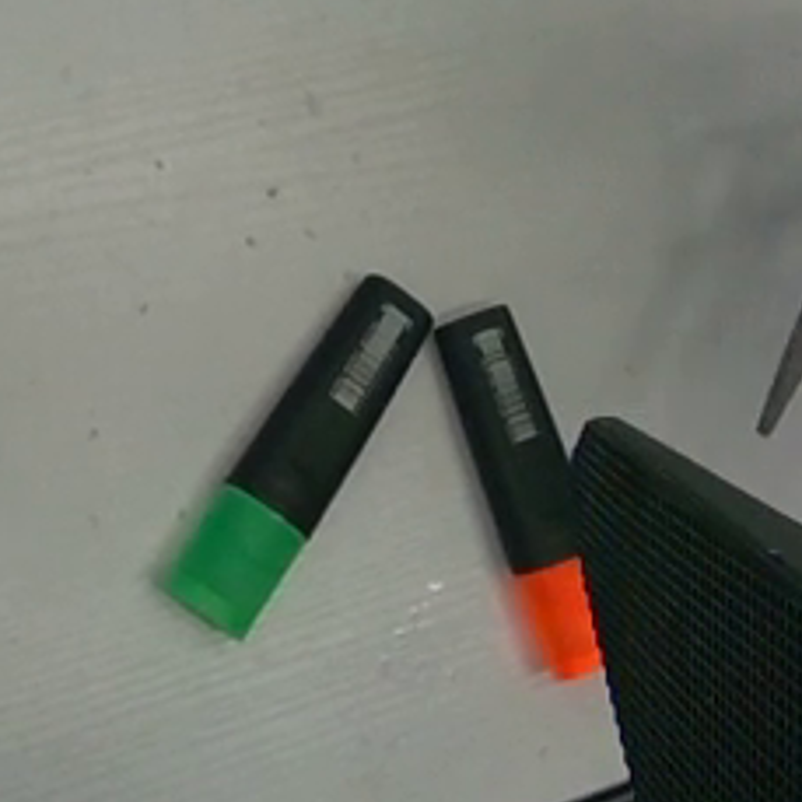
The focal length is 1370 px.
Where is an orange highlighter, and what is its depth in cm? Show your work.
Location: (516, 530)
Edge pixels: (475, 312), (582, 678)
Apparent span = √((582 - 475)² + (678 - 312)²) = 381 px
Actual span ≈ 10.6 cm
Depth = focal length · actual span / apparent span = 1370 · 10.6 / 381 = 38.1 cm
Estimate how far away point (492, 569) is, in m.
0.39
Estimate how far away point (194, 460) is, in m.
0.37
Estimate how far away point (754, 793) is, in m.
0.10
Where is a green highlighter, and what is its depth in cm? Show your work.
Location: (299, 467)
Edge pixels: (197, 614), (403, 292)
Apparent span = √((403 - 197)² + (614 - 292)²) = 382 px
Actual span ≈ 10.4 cm
Depth = focal length · actual span / apparent span = 1370 · 10.4 / 382 = 37.3 cm
